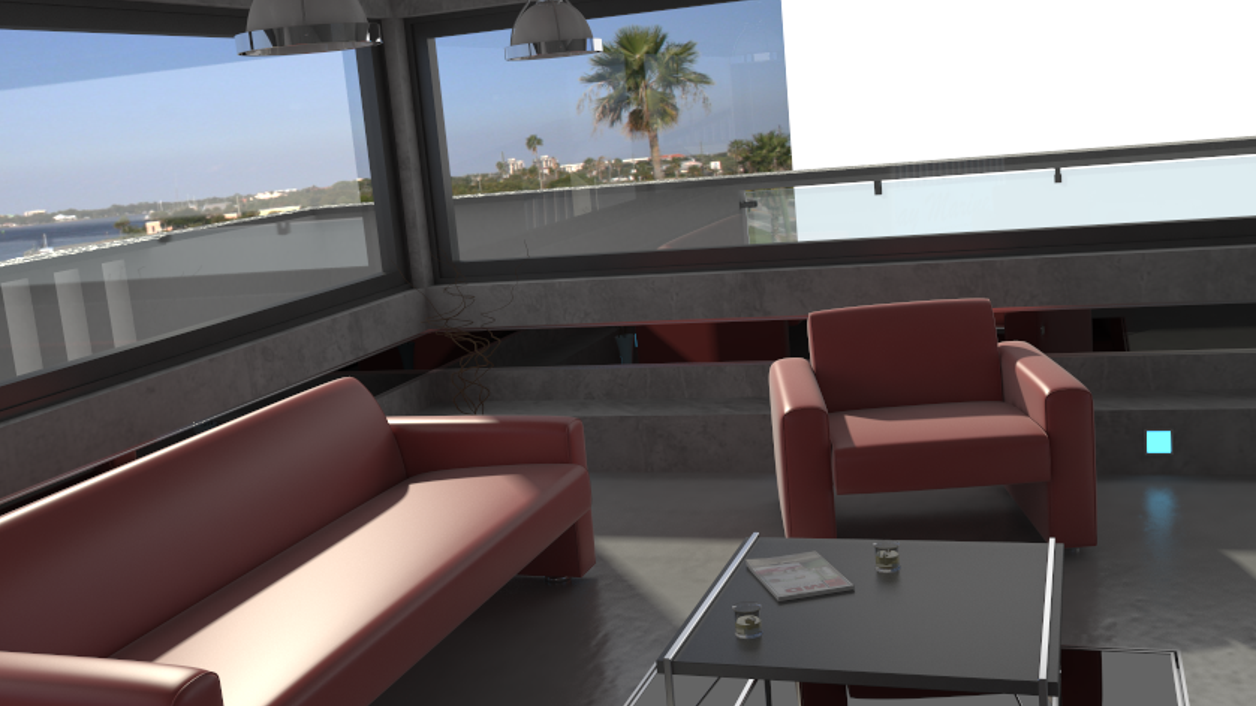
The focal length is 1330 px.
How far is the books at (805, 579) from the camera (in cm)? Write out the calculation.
Edge pixels: (746, 561), (853, 589)
Real size ~ 32.8 cm
Size in pixels = sqrt((853 - 746)**2 + (589 - 561)**2) = 111 px
Distance = focal length * real size / size in pixels = 1330 * 32.8 / 111 = 393.0 cm
